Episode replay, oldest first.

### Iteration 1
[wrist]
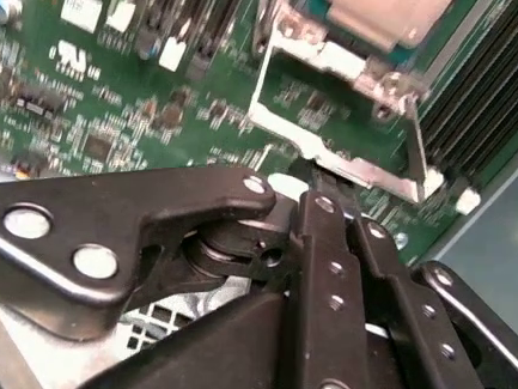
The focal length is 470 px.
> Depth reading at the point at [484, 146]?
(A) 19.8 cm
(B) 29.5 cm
A
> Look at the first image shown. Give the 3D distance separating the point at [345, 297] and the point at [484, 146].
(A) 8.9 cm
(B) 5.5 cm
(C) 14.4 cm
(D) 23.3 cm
C
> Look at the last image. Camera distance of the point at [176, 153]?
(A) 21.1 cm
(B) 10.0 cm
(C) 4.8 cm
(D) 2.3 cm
A

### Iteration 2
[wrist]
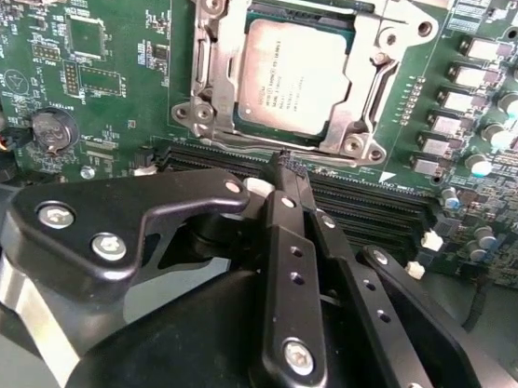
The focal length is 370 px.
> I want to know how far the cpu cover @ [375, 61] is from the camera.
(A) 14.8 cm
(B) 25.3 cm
A
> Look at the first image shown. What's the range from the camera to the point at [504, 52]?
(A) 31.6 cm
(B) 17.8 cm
B
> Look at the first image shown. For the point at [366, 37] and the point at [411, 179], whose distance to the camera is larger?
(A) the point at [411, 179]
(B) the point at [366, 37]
A
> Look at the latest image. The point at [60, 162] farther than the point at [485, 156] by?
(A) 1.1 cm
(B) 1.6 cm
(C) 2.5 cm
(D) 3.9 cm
D
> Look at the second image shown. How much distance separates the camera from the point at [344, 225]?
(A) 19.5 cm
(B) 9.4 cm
A
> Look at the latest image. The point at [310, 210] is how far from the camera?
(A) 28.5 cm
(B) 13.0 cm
B
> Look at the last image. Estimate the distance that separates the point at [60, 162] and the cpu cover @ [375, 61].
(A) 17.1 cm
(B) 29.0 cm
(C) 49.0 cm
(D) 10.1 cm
A
